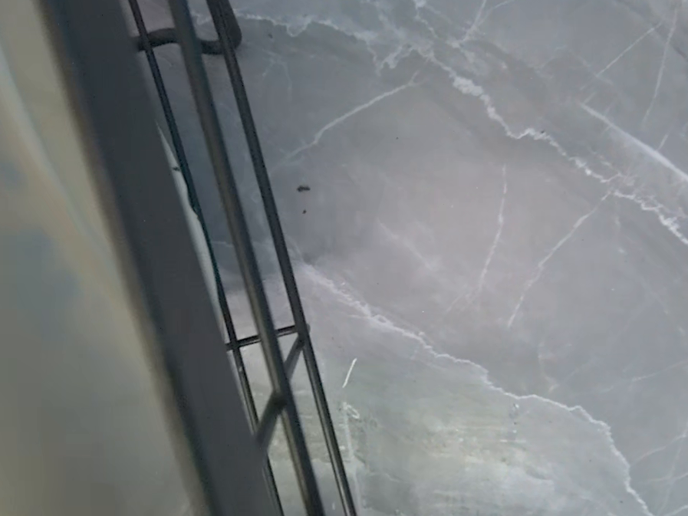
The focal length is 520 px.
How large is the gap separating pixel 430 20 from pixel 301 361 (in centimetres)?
12.9

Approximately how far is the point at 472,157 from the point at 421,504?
0.416ft

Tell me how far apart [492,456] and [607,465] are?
0.04m

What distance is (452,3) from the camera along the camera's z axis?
7.46 inches

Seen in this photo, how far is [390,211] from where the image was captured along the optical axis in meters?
0.20

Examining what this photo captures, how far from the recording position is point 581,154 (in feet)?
0.62

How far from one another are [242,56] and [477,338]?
133 mm

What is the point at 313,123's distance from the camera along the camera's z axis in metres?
0.20

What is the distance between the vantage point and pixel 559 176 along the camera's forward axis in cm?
19.0

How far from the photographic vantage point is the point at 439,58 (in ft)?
0.63

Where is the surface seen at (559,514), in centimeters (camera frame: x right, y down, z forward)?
(8.4, 9.3, 19.6)

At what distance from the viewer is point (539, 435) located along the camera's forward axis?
0.20 metres

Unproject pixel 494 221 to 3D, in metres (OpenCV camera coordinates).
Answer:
(0.057, -0.013, 0.192)

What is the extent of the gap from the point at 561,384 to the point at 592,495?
0.04 metres

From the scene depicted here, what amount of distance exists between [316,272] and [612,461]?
0.436 ft

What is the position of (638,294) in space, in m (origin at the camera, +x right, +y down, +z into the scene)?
(0.111, 0.013, 0.190)

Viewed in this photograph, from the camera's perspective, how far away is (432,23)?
0.624 feet

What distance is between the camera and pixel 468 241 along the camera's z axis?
7.60 inches
